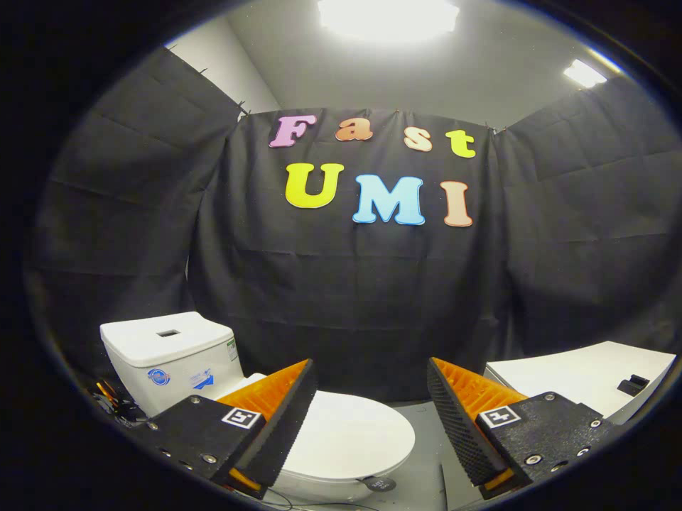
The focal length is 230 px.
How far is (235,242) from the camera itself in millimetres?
1162

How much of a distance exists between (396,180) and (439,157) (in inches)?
13.70

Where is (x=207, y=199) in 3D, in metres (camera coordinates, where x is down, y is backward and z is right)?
(-0.379, -1.170, -0.794)

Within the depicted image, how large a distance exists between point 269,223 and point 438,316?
3.399 feet

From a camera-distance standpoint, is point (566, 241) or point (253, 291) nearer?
point (566, 241)

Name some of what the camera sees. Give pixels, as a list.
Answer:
- small dark round tag [379,484]

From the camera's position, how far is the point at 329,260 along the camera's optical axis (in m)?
1.135

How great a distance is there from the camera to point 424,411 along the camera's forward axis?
37.63 inches

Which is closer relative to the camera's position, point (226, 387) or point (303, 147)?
point (226, 387)

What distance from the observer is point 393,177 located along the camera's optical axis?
46.22 inches

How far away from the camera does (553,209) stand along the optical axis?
0.756 m

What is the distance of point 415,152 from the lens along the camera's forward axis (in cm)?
119.1

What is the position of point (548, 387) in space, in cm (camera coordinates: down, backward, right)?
(27.9, -22.2, 36.7)

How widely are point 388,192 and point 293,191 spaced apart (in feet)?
1.659

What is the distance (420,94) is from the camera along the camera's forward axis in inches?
58.27

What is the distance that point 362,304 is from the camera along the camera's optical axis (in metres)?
1.105

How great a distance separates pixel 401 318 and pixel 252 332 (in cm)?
78.1

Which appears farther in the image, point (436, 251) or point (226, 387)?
point (436, 251)
